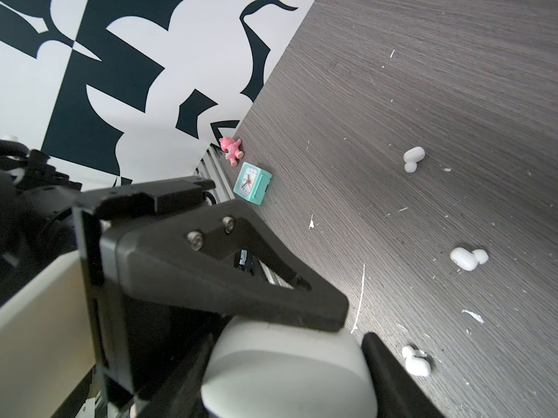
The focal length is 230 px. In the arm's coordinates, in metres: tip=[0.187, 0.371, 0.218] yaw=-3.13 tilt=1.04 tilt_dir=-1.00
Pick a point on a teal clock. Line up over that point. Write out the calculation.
Teal clock: at (254, 179)
Where the gripper would land: (286, 345)
Gap right in the picture ≈ -0.228 m
Gap up in the picture ≈ 0.214 m
Picture right, in the arm's axes = (cos(yaw), sin(yaw)) = (cos(-3.13), sin(-3.13)) = (-1.000, -0.012)
Picture up, in the arm's axes = (-sin(yaw), cos(yaw)) = (0.012, -1.000)
Move = gap right × picture right + gap up × picture up = -0.228 × (-1.000, -0.012) + 0.214 × (0.012, -1.000) = (0.231, -0.211) m
Target = tip + move = (0.187, 0.371) + (0.231, -0.211) = (0.418, 0.160) m
Distance to move = √(0.231² + (-0.211)²) = 0.313 m
Lined up already (within 0.02 m)? 0.313 ≥ 0.02, so no
